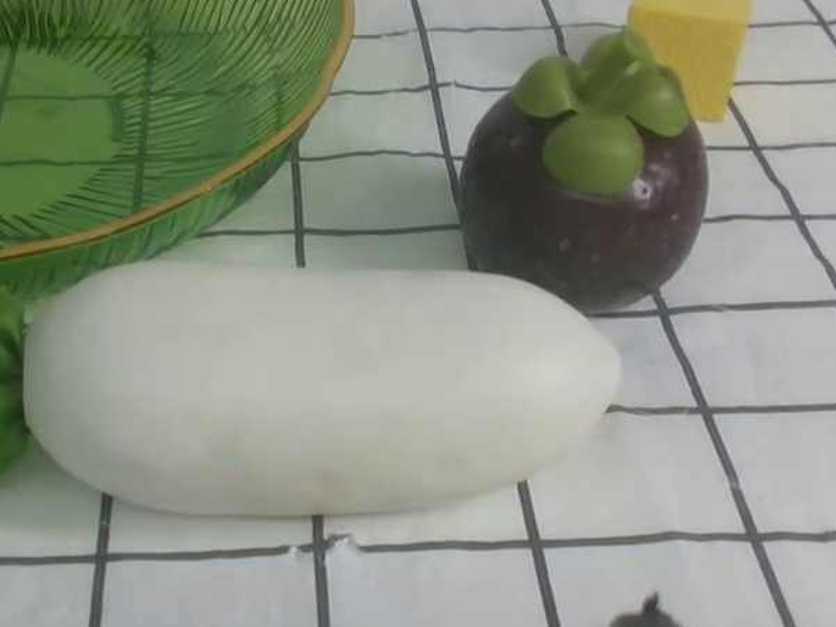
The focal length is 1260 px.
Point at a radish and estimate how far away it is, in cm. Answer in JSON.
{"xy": [239, 391], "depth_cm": 26.0}
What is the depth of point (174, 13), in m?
0.45
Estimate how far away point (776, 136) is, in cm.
40.3
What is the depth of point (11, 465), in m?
0.30
